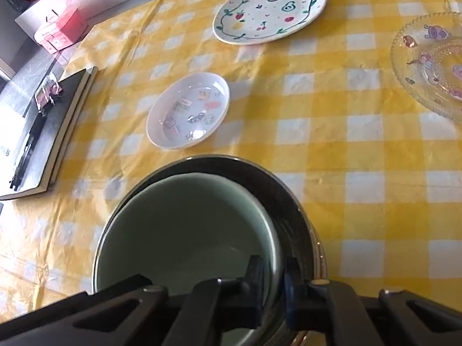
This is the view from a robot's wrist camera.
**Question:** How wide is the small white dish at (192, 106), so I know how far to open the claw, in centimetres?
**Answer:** 9.8 centimetres wide.

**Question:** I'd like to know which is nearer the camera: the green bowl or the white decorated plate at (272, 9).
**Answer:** The green bowl is closer.

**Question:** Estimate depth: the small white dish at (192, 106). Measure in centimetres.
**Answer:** It's 34.4 centimetres away.

